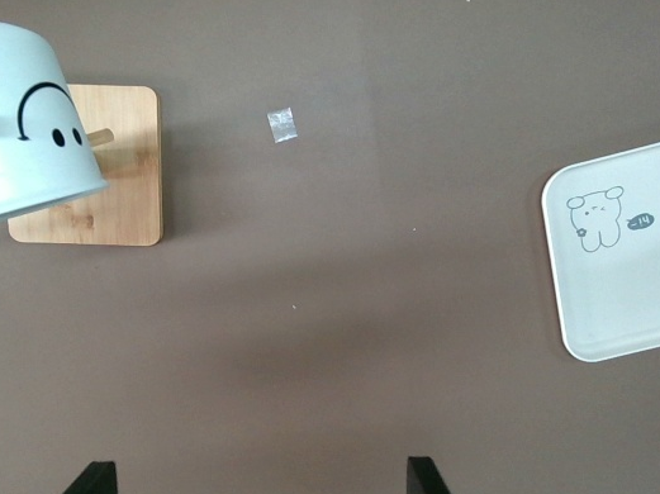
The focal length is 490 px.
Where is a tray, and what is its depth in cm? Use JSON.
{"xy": [620, 212], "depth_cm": 51.3}
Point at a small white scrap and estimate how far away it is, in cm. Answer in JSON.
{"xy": [280, 119], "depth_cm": 49.9}
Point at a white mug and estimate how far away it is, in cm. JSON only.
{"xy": [1, 146], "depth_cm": 23.0}
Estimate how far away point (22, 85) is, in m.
0.234
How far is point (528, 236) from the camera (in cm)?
52.1
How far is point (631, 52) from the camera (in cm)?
48.4
